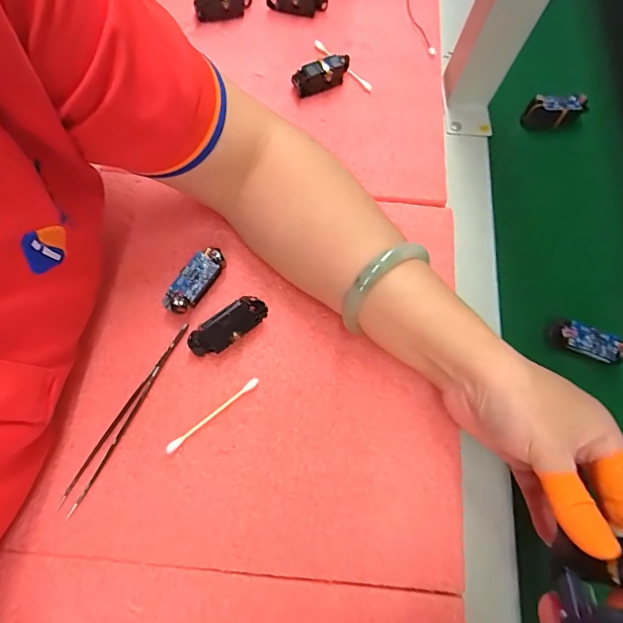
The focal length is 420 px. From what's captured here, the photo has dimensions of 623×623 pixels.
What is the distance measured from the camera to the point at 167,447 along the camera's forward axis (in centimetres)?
26.9

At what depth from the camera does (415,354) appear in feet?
0.85

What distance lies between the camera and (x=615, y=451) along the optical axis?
22.1 centimetres

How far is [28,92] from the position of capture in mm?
177

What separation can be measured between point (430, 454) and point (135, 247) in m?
0.26

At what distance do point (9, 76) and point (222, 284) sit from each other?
17.1 cm

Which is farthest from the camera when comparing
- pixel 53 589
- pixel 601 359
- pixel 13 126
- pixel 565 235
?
pixel 565 235

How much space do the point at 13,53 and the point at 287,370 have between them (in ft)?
0.71

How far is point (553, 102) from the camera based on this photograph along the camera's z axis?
37.8 cm

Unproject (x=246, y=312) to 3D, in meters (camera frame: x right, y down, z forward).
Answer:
(-0.045, 0.000, 0.288)

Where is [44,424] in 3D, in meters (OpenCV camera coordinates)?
(-0.151, 0.064, 0.236)

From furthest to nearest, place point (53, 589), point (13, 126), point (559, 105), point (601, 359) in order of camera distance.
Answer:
point (559, 105)
point (601, 359)
point (53, 589)
point (13, 126)

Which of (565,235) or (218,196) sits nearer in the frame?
(218,196)

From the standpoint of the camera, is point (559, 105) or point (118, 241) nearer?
point (118, 241)

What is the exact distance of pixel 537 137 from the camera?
40.7 cm

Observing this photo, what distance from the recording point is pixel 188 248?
0.33m

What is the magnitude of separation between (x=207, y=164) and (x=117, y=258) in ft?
0.35

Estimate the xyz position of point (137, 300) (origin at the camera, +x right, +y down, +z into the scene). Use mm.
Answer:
(-127, -8, 305)

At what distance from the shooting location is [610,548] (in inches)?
7.64

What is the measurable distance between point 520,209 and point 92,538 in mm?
504

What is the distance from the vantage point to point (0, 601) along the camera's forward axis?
237mm

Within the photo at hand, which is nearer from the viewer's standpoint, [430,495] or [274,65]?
[430,495]

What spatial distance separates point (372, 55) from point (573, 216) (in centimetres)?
27.6
